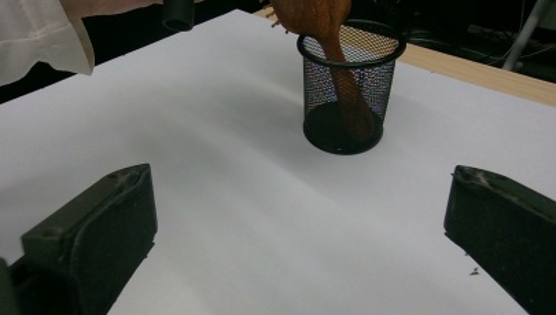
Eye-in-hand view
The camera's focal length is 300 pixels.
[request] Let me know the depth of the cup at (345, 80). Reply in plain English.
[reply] Its depth is about 23.6 cm.
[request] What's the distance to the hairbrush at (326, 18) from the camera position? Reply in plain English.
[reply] Approximately 25.1 cm.
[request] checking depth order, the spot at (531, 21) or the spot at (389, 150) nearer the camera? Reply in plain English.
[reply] The nearer one is the spot at (389, 150).
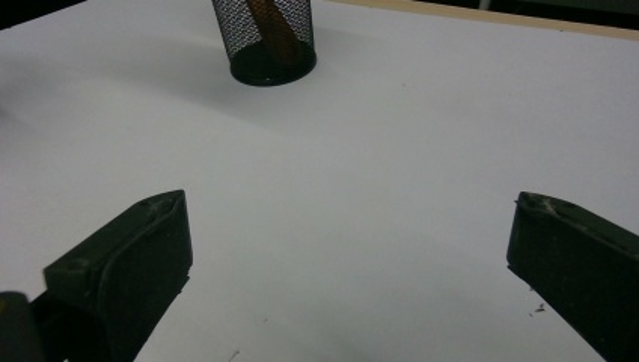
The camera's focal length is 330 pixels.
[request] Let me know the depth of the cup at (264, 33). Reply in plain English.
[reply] Its depth is about 25.7 cm.
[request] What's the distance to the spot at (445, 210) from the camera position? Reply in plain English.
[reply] Approximately 18.4 cm.
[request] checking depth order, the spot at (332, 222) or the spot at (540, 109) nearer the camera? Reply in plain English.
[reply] The nearer one is the spot at (332, 222).
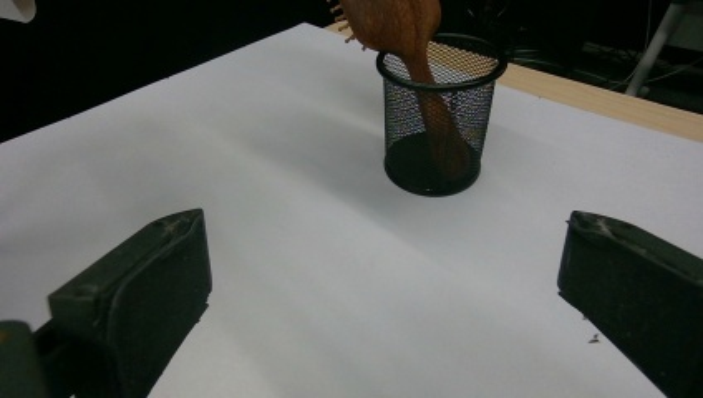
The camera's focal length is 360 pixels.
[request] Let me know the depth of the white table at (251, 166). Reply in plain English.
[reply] Its depth is about 33.8 cm.
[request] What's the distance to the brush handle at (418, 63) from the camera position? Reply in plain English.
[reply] Approximately 26.4 cm.
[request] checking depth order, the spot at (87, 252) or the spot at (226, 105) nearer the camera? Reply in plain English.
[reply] The nearer one is the spot at (87, 252).
